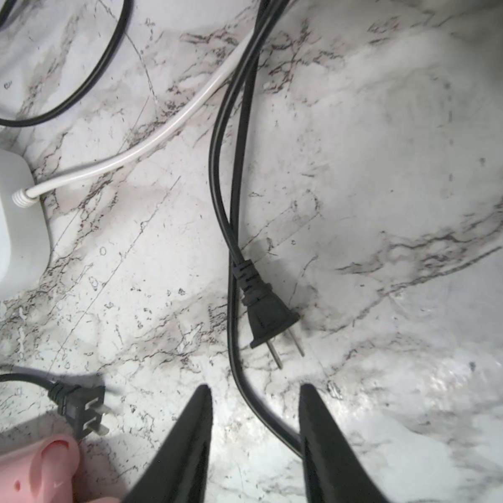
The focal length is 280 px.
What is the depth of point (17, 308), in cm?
22.3
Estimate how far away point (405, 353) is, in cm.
13.7
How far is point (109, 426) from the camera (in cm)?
19.4
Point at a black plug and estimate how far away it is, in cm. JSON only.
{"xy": [79, 400], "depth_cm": 18.5}
